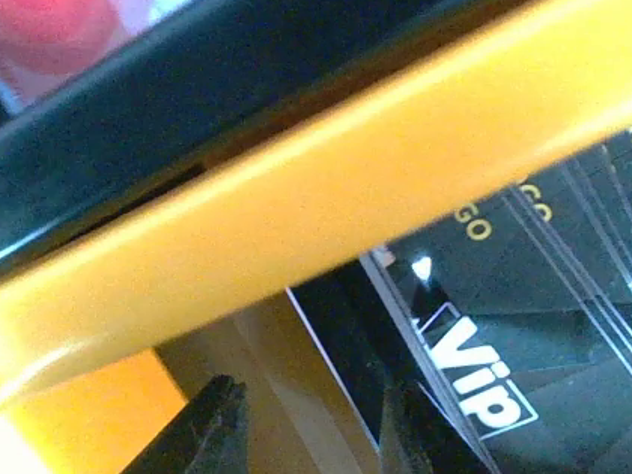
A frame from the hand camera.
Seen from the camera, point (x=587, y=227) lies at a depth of 4.0 inches.
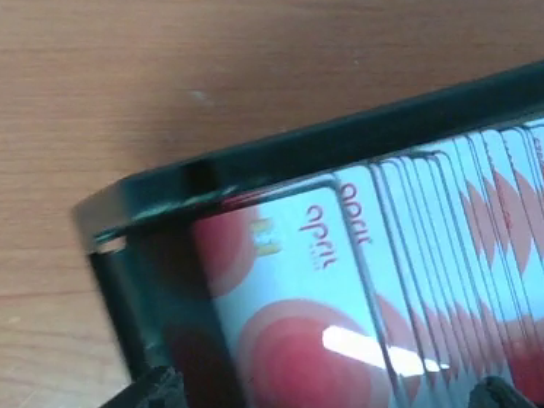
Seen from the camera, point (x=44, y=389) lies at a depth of 8.6 inches.
